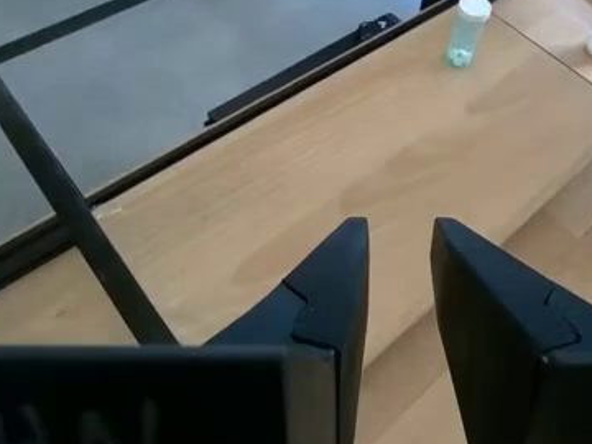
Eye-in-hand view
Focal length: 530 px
left or right to line up w/ the greenish medicine bottle at [466, 30]?
right
wrist camera vertical offset from the tool axis to the greenish medicine bottle at [466, 30]
Measure in metres. Use signs: + is down.
-0.003
How far must the jaws travel forward to reach the level of the greenish medicine bottle at [466, 30]? Measure in metres.
0.359
